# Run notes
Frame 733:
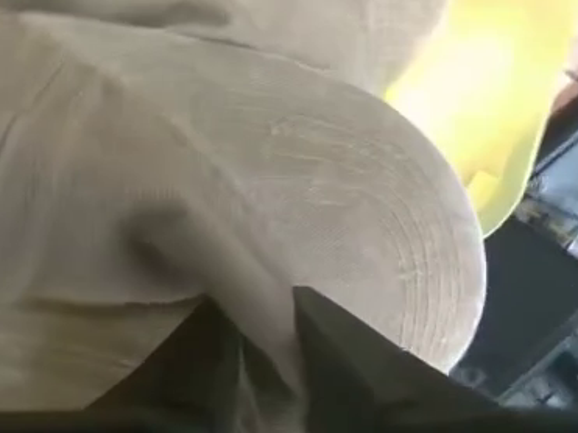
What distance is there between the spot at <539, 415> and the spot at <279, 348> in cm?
5.8 cm
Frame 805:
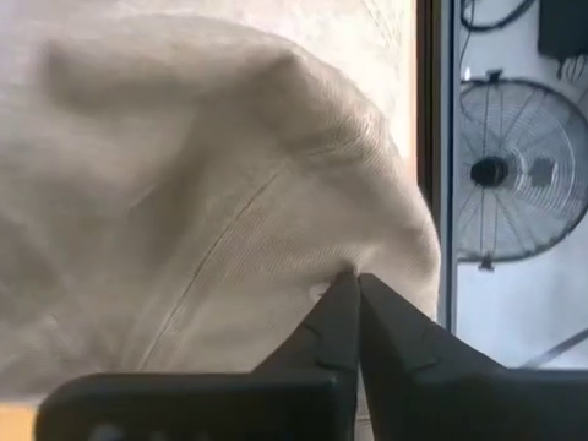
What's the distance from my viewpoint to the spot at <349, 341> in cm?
6.7 cm
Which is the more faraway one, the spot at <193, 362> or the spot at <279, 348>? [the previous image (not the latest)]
the spot at <279, 348>
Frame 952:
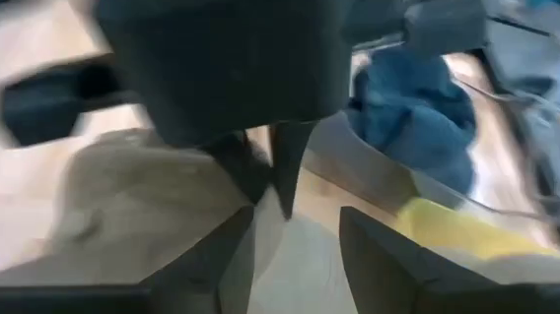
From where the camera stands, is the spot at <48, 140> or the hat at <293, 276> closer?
the spot at <48, 140>
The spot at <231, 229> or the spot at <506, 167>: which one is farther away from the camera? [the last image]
the spot at <506, 167>
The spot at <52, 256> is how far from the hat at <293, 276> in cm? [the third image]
20.0 cm
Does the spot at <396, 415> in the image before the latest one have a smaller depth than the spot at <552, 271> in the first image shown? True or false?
true
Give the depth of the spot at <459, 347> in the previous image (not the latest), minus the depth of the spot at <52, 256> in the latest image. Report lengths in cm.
-18.1 cm
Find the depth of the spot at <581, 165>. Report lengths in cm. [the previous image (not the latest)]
105.1 cm
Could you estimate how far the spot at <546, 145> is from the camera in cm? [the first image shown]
35.4 cm
